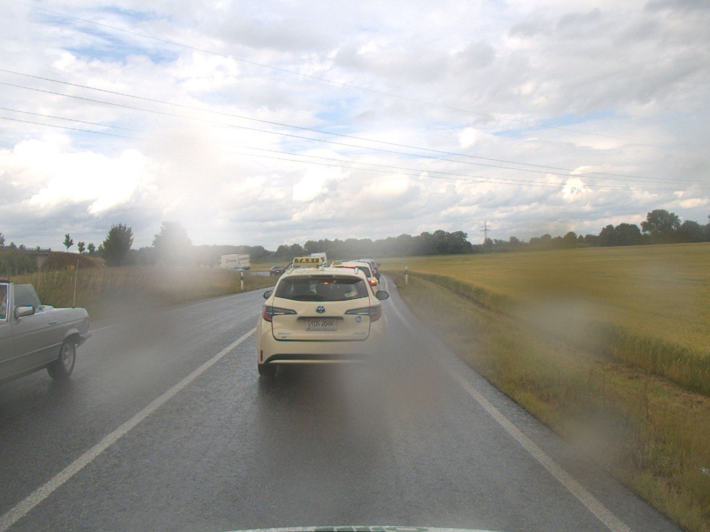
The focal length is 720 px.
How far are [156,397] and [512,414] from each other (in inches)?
158

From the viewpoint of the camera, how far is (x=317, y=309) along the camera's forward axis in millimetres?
8723

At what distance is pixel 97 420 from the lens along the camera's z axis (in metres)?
7.00

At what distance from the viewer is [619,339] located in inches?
639

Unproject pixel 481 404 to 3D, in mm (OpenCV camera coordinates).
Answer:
(1377, 1447, 7872)

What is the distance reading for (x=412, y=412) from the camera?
753cm

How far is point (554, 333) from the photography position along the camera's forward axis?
817 inches

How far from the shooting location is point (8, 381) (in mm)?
7619

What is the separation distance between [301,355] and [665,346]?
852 cm

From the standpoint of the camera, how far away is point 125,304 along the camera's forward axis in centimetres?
2712

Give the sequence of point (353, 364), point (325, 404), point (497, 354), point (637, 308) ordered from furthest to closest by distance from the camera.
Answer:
point (637, 308)
point (497, 354)
point (353, 364)
point (325, 404)

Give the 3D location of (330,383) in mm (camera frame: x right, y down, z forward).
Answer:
(-305, 1416, 9056)

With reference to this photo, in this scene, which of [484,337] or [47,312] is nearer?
[47,312]

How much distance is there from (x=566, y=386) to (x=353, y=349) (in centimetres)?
267

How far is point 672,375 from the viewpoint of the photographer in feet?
44.4

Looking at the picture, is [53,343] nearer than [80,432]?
No

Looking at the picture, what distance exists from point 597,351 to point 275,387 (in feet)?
34.1

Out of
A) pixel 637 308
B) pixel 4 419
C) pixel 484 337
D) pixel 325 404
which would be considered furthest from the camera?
pixel 637 308

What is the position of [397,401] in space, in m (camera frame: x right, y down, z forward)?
(0.48, 1.46, 8.11)

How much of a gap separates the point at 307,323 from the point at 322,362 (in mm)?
496

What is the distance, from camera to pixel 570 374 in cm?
981

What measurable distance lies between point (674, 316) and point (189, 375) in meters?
15.4

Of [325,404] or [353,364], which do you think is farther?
[353,364]
